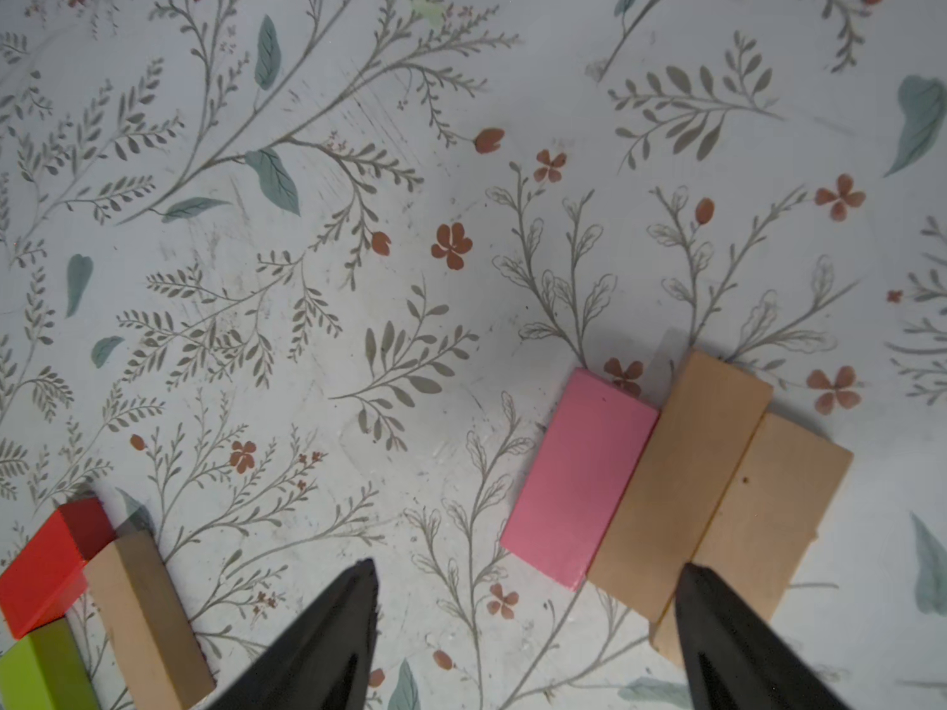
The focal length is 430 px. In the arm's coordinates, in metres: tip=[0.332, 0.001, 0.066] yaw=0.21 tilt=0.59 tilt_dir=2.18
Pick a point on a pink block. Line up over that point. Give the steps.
Pink block: pixel (598, 432)
Going straight down, the gripper lands at: (569, 528)
Offset right in the image ≈ 0.009 m
Offset up in the image ≈ 0.029 m
Image right, in the arm's axes = (cos(yaw), sin(yaw)) = (cos(0.21), sin(0.21)) = (0.978, 0.208)
Image up, in the arm's axes = (-sin(yaw), cos(yaw)) = (-0.208, 0.978)
Move = offset right * image right + offset up * image up = 0.009 * (0.978, 0.208) + 0.029 * (-0.208, 0.978) = (0.003, 0.030) m
Goal = tip + move = (0.332, 0.001) + (0.003, 0.030) = (0.335, 0.031) m
Length of the move = sqrt(0.003^2 + 0.030^2) = 0.030 m
Lined up already (within 0.02 m)? 0.030 >= 0.02, so no
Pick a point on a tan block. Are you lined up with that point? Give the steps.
Tan block: pixel (159, 659)
Going straight down, the gripper lands at: (569, 528)
Offset right in the image ≈ -0.174 m
Offset up in the image ≈ -0.066 m
Image right, in the arm's axes = (cos(yaw), sin(yaw)) = (cos(0.21), sin(0.21)) = (0.978, 0.208)
Image up, in the arm's axes = (-sin(yaw), cos(yaw)) = (-0.208, 0.978)
Move = offset right * image right + offset up * image up = -0.174 * (0.978, 0.208) + (-0.066) * (-0.208, 0.978) = (-0.156, -0.101) m
Goal = tip + move = (0.332, 0.001) + (-0.156, -0.101) = (0.176, -0.100) m
Length of the move = sqrt((-0.156)^2 + (-0.101)^2) = 0.186 m
Lined up (within 0.02 m)? 0.186 >= 0.02, so no
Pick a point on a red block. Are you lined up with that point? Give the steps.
Red block: pixel (41, 585)
Going straight down, the gripper lands at: (569, 528)
Offset right in the image ≈ -0.247 m
Offset up in the image ≈ -0.047 m
Image right, in the arm's axes = (cos(yaw), sin(yaw)) = (cos(0.21), sin(0.21)) = (0.978, 0.208)
Image up, in the arm's axes = (-sin(yaw), cos(yaw)) = (-0.208, 0.978)
Move = offset right * image right + offset up * image up = -0.247 * (0.978, 0.208) + (-0.047) * (-0.208, 0.978) = (-0.232, -0.097) m
Goal = tip + move = (0.332, 0.001) + (-0.232, -0.097) = (0.100, -0.096) m
Length of the move = sqrt((-0.232)^2 + (-0.097)^2) = 0.251 m
Lined up (within 0.02 m)? 0.251 >= 0.02, so no
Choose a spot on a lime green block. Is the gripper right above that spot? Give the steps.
Lime green block: pixel (50, 701)
Going straight down, the gripper lands at: (569, 528)
Offset right in the image ≈ -0.240 m
Offset up in the image ≈ -0.094 m
Image right, in the arm's axes = (cos(yaw), sin(yaw)) = (cos(0.21), sin(0.21)) = (0.978, 0.208)
Image up, in the arm's axes = (-sin(yaw), cos(yaw)) = (-0.208, 0.978)
Move = offset right * image right + offset up * image up = -0.240 * (0.978, 0.208) + (-0.094) * (-0.208, 0.978) = (-0.215, -0.142) m
Goal = tip + move = (0.332, 0.001) + (-0.215, -0.142) = (0.117, -0.141) m
Length of the move = sqrt((-0.215)^2 + (-0.142)^2) = 0.258 m
Lined up (within 0.02 m)? 0.258 >= 0.02, so no
